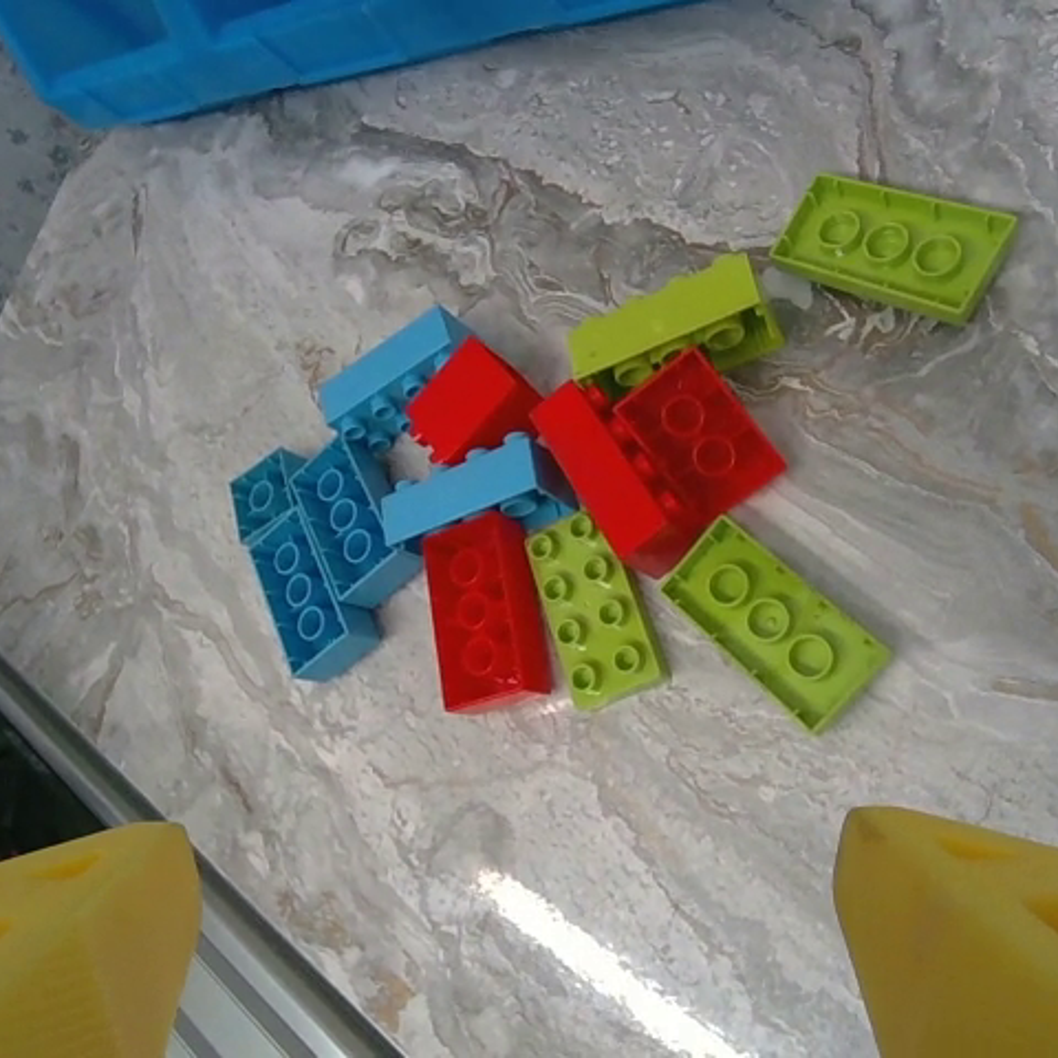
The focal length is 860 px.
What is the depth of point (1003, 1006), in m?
0.06
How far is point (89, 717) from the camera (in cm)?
42.6
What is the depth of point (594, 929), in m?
0.27
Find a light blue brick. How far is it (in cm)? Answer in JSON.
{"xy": [362, 397], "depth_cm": 33.5}
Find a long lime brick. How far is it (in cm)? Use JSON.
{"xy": [911, 252], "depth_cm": 25.7}
